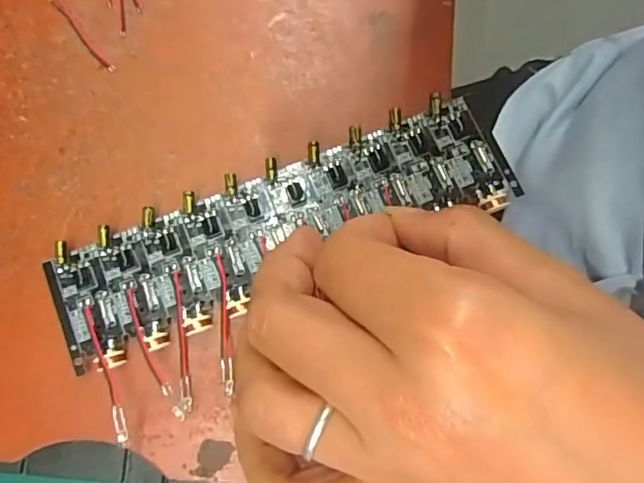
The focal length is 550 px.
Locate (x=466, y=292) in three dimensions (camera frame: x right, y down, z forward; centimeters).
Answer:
(3.2, 1.1, 12.4)

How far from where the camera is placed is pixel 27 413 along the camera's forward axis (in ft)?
0.58

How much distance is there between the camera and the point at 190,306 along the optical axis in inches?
7.29

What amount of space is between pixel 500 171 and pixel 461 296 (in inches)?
3.53

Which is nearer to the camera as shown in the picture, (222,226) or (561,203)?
(222,226)

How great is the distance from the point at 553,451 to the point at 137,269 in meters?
0.14

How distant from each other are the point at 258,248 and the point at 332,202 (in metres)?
0.03

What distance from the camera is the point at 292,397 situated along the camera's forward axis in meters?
0.14

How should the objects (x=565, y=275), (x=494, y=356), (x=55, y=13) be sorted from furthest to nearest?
(x=55, y=13) > (x=565, y=275) > (x=494, y=356)

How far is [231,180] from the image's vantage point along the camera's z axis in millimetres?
192

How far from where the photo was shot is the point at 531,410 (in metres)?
0.12

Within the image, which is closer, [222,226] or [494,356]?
[494,356]

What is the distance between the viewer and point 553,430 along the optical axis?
0.383ft

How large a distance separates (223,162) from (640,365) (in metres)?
0.14

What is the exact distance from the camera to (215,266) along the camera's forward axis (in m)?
0.19

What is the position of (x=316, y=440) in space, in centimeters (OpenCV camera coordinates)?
(-0.2, 5.0, 13.7)

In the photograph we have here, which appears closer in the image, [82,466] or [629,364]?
[629,364]

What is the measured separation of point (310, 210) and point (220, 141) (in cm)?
4.4

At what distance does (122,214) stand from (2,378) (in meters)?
0.07

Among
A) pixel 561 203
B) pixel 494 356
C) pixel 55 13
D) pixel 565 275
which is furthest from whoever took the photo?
pixel 561 203

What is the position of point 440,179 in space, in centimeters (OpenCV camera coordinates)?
(4.2, -2.2, 19.8)

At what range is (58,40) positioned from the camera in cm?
20.4

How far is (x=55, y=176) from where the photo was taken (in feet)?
0.64
